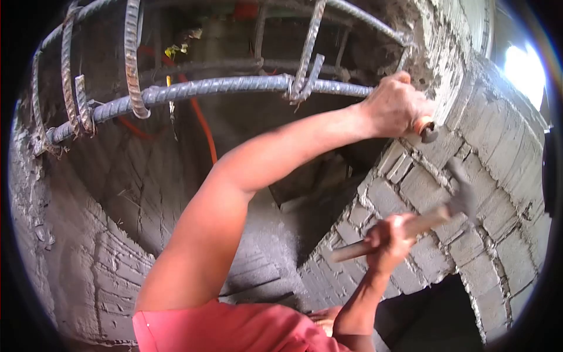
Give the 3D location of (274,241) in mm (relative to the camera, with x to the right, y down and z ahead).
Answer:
(-129, 1044, 2569)

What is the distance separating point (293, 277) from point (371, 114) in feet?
8.258

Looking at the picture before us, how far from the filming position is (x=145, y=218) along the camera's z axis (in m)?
0.537

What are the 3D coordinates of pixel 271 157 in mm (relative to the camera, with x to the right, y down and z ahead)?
(-18, -22, 260)

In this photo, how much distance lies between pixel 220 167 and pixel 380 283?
1.164 feet

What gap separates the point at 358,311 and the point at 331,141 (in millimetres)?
354

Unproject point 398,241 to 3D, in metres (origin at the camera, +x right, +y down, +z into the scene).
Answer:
(0.184, 0.110, 0.229)

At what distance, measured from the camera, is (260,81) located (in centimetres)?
16.4

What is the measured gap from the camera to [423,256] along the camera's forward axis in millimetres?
646

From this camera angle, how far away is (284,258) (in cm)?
240.1

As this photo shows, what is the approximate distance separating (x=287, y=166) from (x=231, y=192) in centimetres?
9.0

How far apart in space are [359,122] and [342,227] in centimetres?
111.8

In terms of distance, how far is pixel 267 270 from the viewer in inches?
66.78

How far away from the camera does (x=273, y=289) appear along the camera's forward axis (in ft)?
4.491

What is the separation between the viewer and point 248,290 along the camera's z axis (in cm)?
139.9

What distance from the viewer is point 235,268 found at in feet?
5.562

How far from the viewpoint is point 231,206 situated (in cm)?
23.1

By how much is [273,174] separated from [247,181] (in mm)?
39
